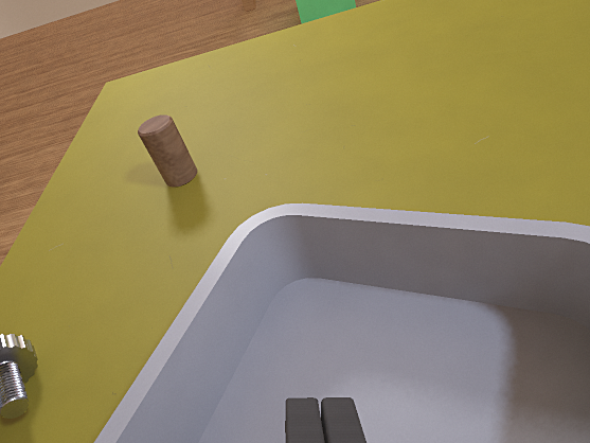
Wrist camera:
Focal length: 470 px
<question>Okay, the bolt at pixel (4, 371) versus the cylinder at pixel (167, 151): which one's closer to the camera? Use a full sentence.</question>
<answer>Between the cylinder at pixel (167, 151) and the bolt at pixel (4, 371), the nearer to the camera turns out to be the bolt.</answer>
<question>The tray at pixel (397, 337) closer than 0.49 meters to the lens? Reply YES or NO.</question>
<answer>YES</answer>
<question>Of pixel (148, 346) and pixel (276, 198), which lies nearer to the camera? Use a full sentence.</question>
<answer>Between pixel (276, 198) and pixel (148, 346), the nearer to the camera turns out to be pixel (148, 346).</answer>
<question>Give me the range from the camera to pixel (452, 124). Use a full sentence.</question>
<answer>Measured from the camera, pixel (452, 124) is 0.308 meters away.</answer>
